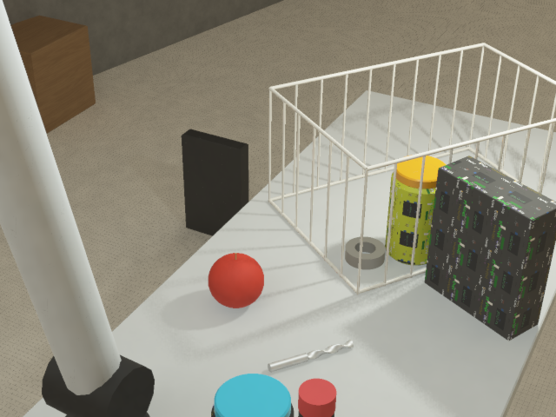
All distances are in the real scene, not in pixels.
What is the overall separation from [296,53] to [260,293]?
2961mm

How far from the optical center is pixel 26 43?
329.9 centimetres

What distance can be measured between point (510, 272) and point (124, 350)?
0.518m

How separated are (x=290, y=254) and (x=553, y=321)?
1.359m

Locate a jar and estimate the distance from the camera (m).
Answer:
(409,209), 1.314 m

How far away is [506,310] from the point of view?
1206mm

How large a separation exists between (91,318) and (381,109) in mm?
1056

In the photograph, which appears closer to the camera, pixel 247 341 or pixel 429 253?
pixel 247 341

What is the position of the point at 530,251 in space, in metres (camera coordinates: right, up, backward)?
(0.322, -0.055, -1.150)

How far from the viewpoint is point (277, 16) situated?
4.497 meters

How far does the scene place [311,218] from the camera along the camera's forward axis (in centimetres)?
138.5

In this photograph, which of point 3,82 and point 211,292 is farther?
point 211,292

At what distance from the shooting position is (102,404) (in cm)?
94.5

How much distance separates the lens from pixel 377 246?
54.26 inches

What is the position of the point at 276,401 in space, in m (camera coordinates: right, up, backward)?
(-0.001, -0.196, -0.913)

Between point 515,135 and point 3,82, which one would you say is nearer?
point 3,82

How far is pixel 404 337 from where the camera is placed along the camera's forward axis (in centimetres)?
122.8

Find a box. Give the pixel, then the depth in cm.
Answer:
[491,246], 119.2 cm

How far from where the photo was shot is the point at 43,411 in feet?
3.618
